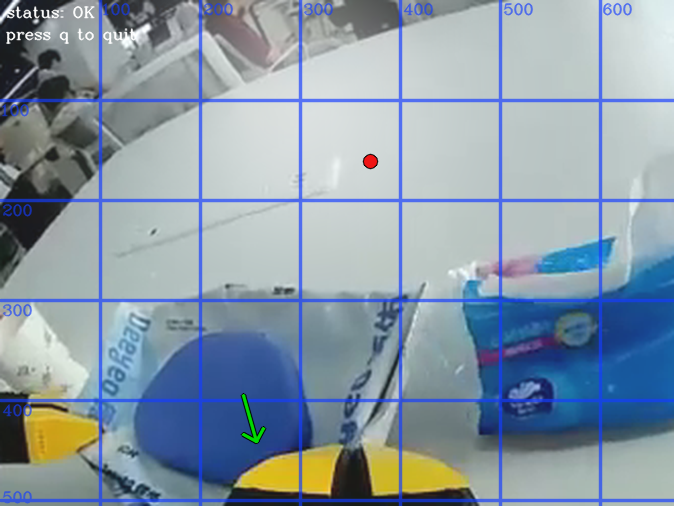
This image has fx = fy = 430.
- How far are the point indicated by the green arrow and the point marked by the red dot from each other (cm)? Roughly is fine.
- 31 cm
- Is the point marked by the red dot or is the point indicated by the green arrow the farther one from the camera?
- the point marked by the red dot
